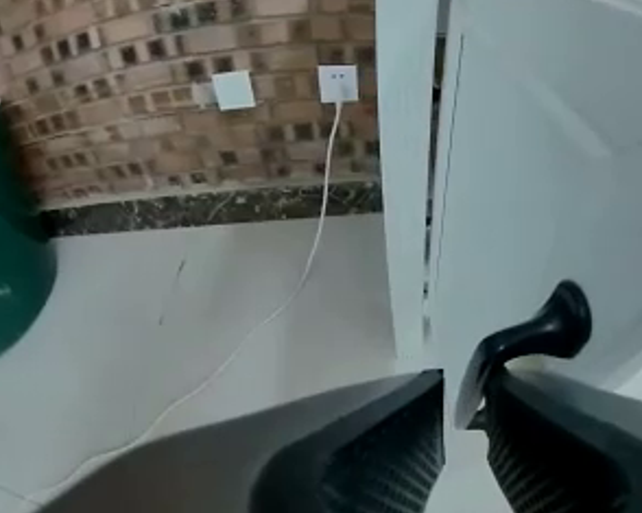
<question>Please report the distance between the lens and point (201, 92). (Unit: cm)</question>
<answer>Its depth is about 77.3 centimetres.</answer>
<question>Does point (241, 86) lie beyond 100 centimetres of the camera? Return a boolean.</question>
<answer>False</answer>
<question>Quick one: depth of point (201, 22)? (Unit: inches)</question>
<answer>The camera is 25.6 inches from point (201, 22).</answer>
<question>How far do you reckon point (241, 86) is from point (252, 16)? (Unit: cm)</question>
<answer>Around 16.1 centimetres, point to point.</answer>
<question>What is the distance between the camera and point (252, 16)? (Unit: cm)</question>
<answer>It's 62.9 centimetres away.</answer>
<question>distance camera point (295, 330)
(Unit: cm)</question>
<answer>Somewhere near 76.3 centimetres.</answer>
